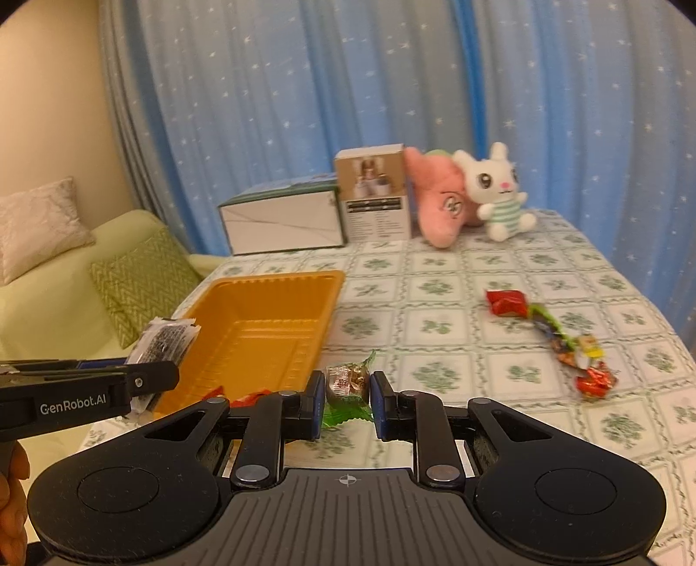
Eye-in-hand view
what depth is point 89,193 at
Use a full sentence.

From the viewpoint of this photo, point 89,193 is 114.7 cm away.

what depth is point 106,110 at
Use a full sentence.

From the viewpoint of this photo, point 106,110 is 109.7 cm away.

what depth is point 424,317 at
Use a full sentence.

From the viewpoint of this photo, point 424,317 is 42.7 cm away.

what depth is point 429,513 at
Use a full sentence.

From the viewpoint of this photo, point 429,513 is 4.6 cm away.

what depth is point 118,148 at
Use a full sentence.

From the viewpoint of this photo, point 118,148 is 121.2 cm away.

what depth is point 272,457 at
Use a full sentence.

From the viewpoint of this photo, point 272,457 is 6.2 cm away.

